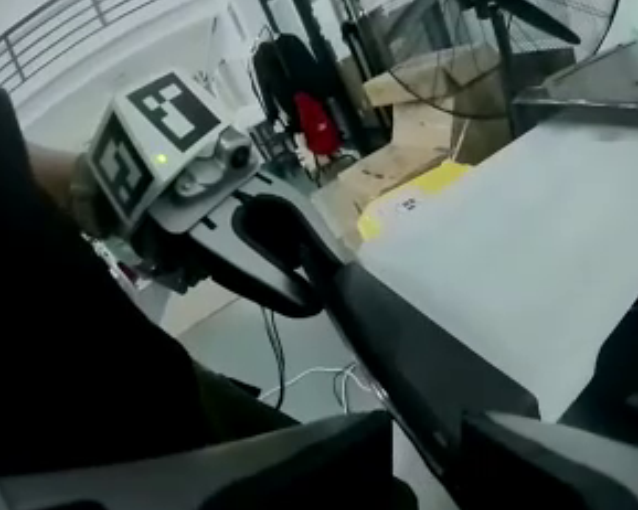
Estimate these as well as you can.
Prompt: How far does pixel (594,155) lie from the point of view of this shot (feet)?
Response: 0.6

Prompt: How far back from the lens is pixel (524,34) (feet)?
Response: 2.2

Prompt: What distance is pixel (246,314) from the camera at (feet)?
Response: 6.7

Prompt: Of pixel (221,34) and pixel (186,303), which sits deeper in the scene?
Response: pixel (221,34)

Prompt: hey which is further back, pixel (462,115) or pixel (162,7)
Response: pixel (162,7)

